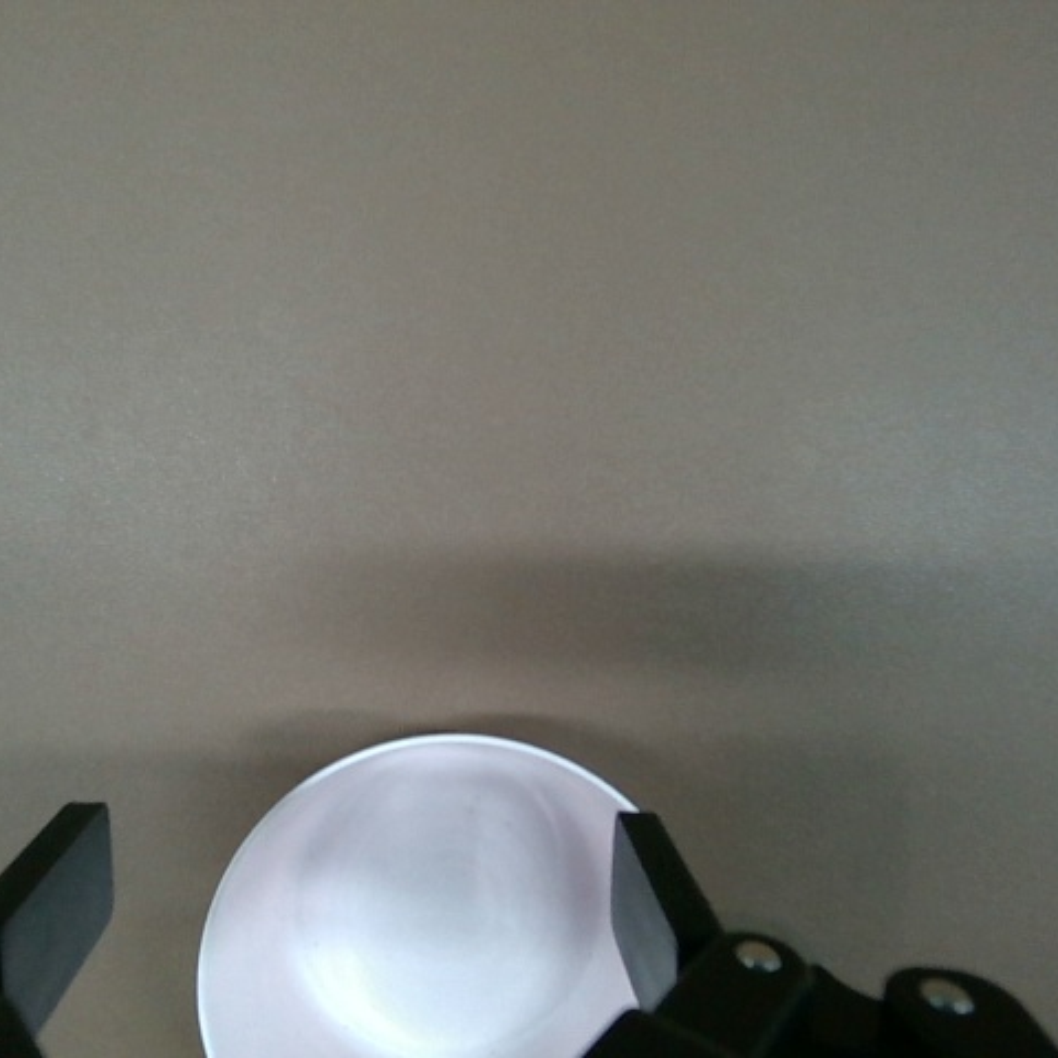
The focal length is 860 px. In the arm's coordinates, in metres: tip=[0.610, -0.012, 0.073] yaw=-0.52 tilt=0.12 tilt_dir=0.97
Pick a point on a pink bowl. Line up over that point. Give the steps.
Pink bowl: pixel (411, 926)
Spot straight below the gripper: (378, 771)
Gap right in the picture: about 0.008 m
Gap up in the picture: about -0.044 m
Picture right, in the arm's axes = (cos(yaw), sin(yaw)) = (cos(-0.52), sin(-0.52)) = (0.868, -0.497)
Picture up, in the arm's axes = (-sin(yaw), cos(yaw)) = (0.497, 0.868)
Move = gap right * picture right + gap up * picture up = 0.008 * (0.868, -0.497) + (-0.044) * (0.497, 0.868) = (-0.015, -0.042) m
New position = tip + move = (0.610, -0.012) + (-0.015, -0.042) = (0.595, -0.054) m
Length of the move = sqrt((-0.015)^2 + (-0.042)^2) = 0.045 m
Lined up to begin with (within 0.02 m)? 0.045 >= 0.02, so no
